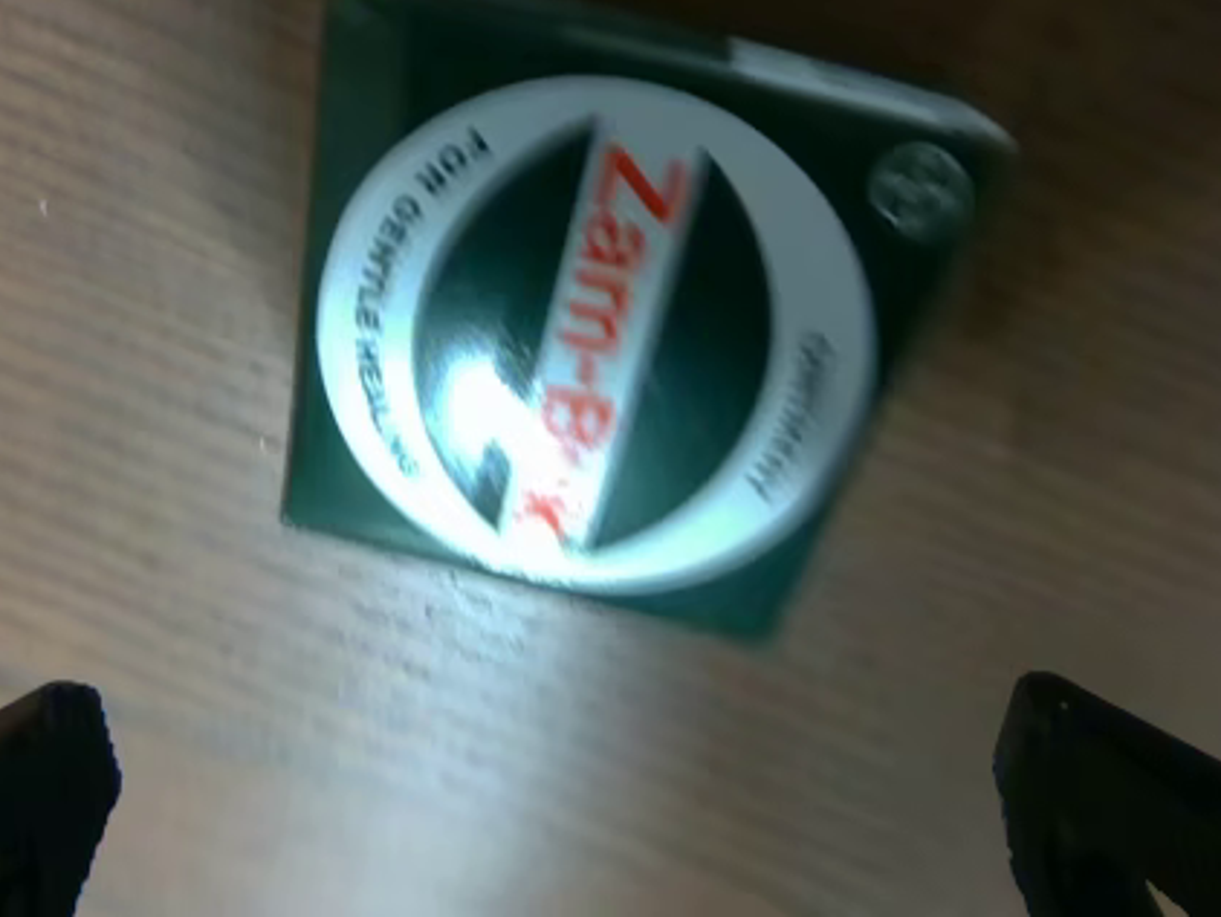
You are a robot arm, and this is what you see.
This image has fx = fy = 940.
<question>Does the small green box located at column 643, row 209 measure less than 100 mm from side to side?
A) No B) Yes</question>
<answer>B)</answer>
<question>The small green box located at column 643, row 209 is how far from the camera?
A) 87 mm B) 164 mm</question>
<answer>A)</answer>
